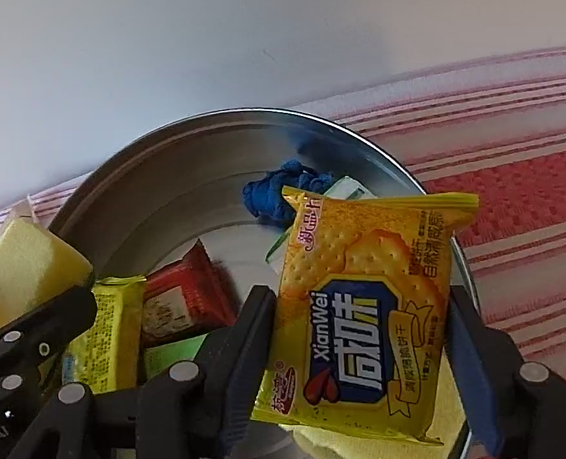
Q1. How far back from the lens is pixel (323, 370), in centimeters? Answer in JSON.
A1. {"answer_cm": 9.4}

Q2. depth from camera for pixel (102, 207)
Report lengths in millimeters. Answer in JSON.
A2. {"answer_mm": 250}

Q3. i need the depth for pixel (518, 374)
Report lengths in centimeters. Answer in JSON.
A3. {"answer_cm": 6.6}

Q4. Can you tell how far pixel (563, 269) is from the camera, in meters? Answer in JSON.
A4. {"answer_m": 0.179}

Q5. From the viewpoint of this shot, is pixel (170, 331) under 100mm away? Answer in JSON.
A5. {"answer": false}

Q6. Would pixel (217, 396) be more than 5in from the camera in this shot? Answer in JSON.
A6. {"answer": false}

